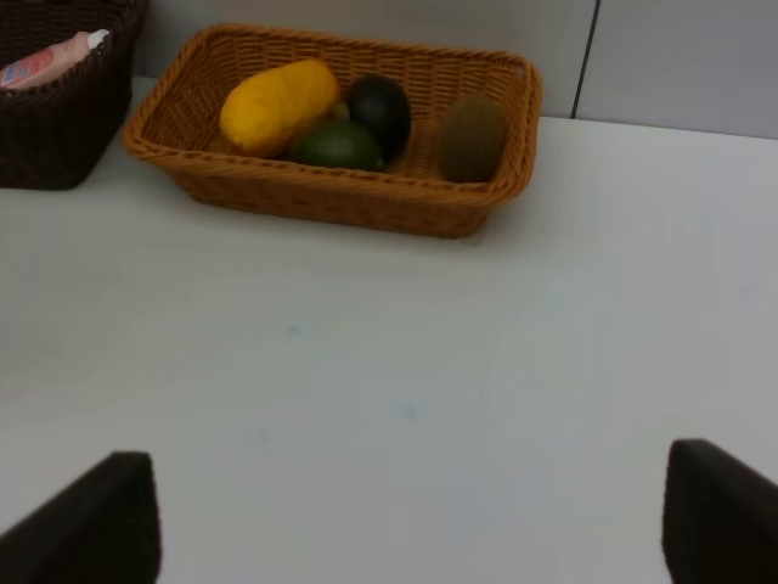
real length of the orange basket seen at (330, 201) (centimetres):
29.9
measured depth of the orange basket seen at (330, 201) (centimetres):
53.4
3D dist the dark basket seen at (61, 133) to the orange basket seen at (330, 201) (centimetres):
20.5
